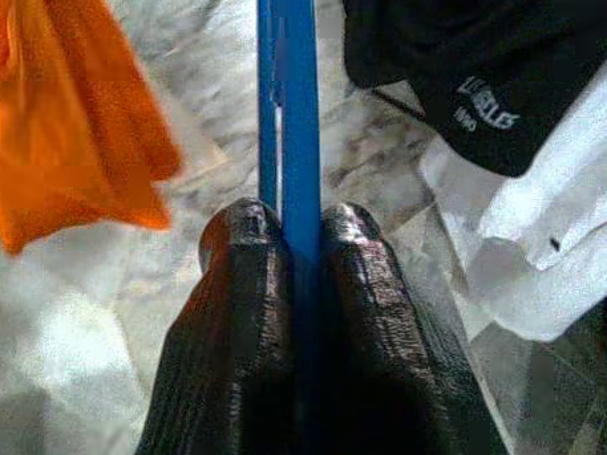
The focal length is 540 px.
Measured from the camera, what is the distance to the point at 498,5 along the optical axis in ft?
1.835

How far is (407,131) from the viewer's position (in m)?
1.172

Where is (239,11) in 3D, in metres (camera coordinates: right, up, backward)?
(-0.148, 0.496, -1.225)

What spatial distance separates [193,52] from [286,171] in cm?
110.5

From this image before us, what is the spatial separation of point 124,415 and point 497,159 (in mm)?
588

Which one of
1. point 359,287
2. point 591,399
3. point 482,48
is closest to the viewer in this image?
point 359,287

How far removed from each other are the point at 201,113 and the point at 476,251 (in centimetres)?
55.9

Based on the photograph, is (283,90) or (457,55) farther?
(457,55)

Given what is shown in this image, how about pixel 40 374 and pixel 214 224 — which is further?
pixel 40 374

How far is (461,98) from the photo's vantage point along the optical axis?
2.200ft

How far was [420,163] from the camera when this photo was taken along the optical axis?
1134 mm

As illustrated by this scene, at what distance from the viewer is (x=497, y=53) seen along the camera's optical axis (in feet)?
1.972

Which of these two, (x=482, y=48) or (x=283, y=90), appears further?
(x=482, y=48)

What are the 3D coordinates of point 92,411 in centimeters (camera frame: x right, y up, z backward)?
(-29.0, -25.4, -71.5)

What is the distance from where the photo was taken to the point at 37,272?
2.575 ft

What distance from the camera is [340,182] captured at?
1040 mm

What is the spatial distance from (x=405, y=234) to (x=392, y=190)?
99 mm

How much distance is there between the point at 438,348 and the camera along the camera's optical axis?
6.2cm

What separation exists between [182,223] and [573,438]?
73.0 cm

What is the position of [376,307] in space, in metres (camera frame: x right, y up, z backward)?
(0.009, -0.010, -0.066)

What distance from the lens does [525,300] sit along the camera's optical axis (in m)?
0.786

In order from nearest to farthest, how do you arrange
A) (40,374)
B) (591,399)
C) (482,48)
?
(482,48) < (40,374) < (591,399)

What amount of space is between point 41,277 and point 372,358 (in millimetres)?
831
